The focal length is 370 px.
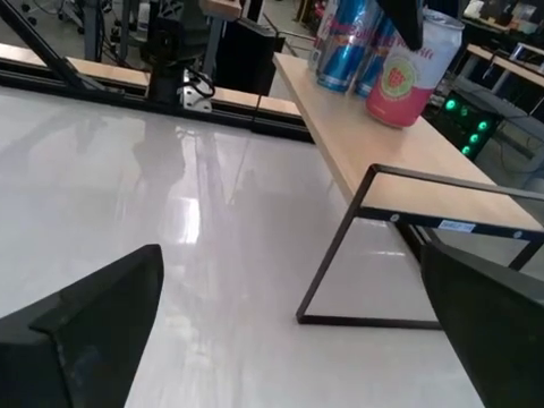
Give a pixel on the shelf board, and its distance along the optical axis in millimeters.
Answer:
(392, 145), 407 millimeters

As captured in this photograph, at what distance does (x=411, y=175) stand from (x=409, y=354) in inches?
7.75

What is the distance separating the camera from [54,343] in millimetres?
59

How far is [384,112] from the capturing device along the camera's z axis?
18.29 inches

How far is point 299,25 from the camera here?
426.0 cm

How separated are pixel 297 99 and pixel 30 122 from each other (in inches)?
14.74

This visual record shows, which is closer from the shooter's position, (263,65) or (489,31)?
(263,65)

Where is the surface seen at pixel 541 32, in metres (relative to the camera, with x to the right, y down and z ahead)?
(2.510, -1.604, 3.533)

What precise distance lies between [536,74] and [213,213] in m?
3.455

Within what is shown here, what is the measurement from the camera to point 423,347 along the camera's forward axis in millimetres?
386

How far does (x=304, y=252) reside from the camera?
45.2cm

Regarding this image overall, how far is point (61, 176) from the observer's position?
1.419 feet

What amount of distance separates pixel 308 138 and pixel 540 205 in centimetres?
41.5

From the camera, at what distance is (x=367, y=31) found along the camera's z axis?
48.4 cm

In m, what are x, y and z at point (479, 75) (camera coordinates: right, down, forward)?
(1.940, -1.203, 3.515)

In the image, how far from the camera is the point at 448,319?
0.319 ft

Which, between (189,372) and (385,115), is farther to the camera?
(385,115)

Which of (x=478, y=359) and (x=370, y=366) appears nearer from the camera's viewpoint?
(x=478, y=359)
